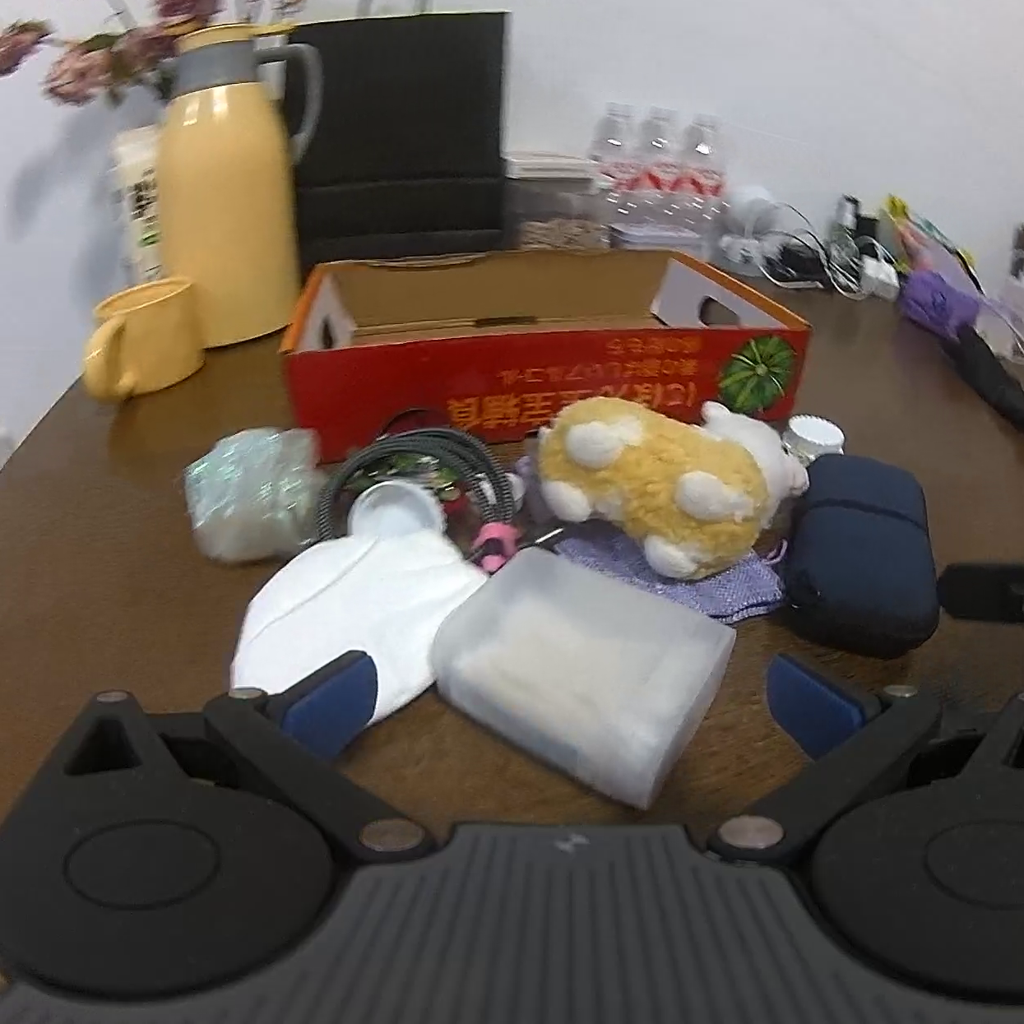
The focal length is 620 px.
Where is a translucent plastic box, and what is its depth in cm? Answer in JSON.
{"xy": [593, 673], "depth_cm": 17.5}
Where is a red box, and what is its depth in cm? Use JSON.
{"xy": [497, 339], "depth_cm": 32.1}
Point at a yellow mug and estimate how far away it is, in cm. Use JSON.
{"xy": [145, 346], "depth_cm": 40.0}
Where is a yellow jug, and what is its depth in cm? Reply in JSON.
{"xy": [228, 157], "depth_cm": 41.2}
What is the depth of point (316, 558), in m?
0.23
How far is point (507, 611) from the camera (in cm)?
19.4
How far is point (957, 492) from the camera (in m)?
0.36
